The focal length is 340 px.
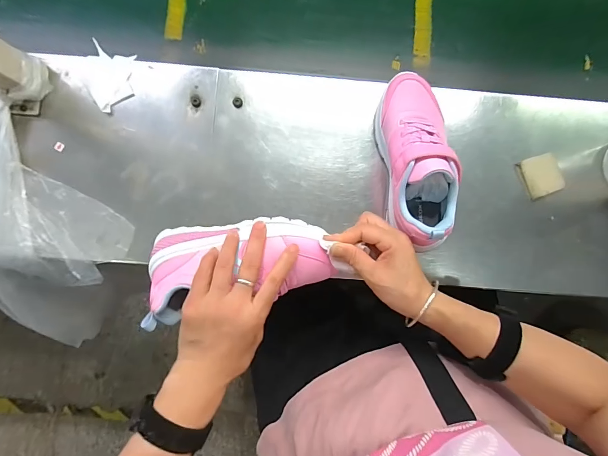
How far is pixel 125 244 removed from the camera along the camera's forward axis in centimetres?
47.4

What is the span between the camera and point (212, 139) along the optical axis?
0.469m

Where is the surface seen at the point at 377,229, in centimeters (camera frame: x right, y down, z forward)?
(8.1, 0.1, 35.7)

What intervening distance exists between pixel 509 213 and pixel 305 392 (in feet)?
1.196

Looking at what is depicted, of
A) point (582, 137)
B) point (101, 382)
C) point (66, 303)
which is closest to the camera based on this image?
point (582, 137)

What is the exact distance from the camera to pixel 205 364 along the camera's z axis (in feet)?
1.063

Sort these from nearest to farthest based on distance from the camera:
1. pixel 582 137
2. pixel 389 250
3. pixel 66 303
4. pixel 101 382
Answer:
pixel 389 250
pixel 582 137
pixel 66 303
pixel 101 382

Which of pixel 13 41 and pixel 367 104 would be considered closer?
pixel 367 104

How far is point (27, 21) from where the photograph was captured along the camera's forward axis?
0.517m

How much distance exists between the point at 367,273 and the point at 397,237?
50mm

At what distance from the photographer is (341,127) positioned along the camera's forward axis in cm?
45.6

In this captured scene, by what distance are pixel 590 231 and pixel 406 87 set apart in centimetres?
32.8

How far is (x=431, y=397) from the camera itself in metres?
0.344

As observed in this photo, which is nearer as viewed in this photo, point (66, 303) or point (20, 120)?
point (20, 120)

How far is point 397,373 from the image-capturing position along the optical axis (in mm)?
368

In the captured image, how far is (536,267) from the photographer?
0.449 metres

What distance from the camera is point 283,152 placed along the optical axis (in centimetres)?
45.5

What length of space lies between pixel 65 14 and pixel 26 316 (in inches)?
18.05

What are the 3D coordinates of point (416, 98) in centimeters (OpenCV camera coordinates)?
(13.6, -15.5, 39.3)

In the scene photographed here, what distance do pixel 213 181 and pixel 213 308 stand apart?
0.202m

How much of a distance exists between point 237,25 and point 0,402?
149.1 cm

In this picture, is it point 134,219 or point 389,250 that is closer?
point 389,250

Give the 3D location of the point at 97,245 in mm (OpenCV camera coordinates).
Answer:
(-273, 23, 474)
